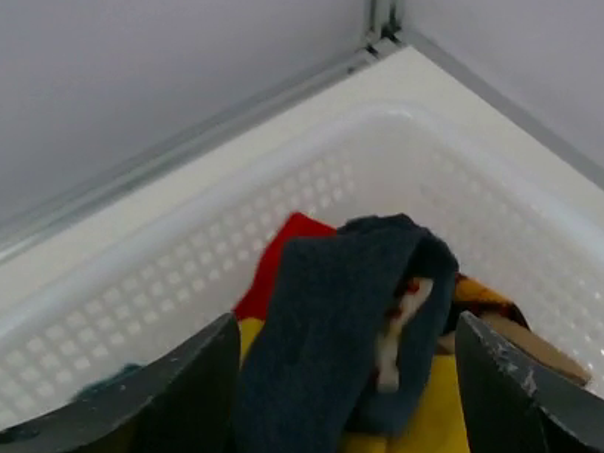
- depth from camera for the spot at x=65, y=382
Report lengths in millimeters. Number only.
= 307
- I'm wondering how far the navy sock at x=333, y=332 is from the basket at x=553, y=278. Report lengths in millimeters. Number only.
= 138
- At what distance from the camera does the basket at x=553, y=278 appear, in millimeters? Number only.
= 313
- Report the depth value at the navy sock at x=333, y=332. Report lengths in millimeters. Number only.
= 263
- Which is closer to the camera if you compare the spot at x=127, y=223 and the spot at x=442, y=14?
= spot at x=127, y=223
